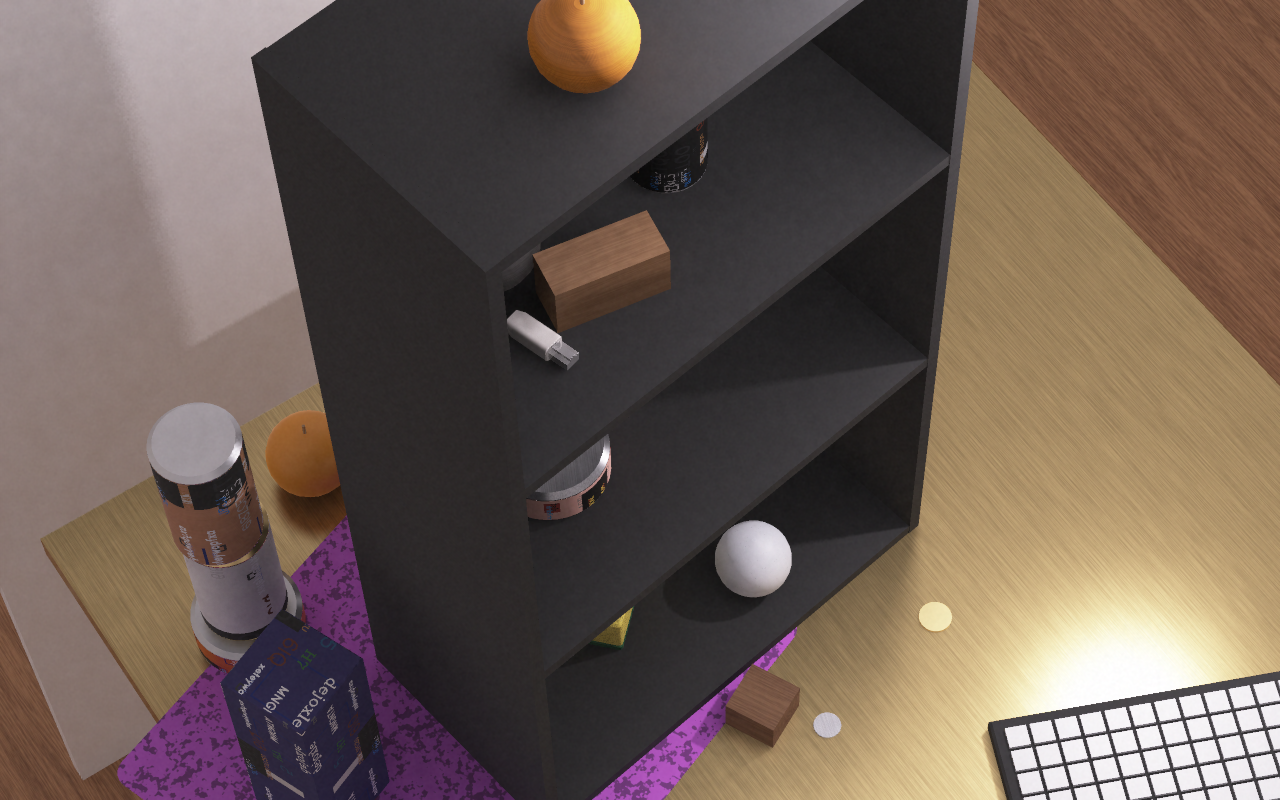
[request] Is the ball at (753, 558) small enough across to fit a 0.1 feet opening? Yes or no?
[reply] no
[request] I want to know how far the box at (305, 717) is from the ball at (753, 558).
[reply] roughly 1.3 feet
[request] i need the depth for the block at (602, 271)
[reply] roughly 6.0 feet
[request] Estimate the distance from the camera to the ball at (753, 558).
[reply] roughly 7.4 feet
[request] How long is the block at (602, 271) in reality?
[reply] roughly 0.3 feet
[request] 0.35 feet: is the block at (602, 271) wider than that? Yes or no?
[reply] no
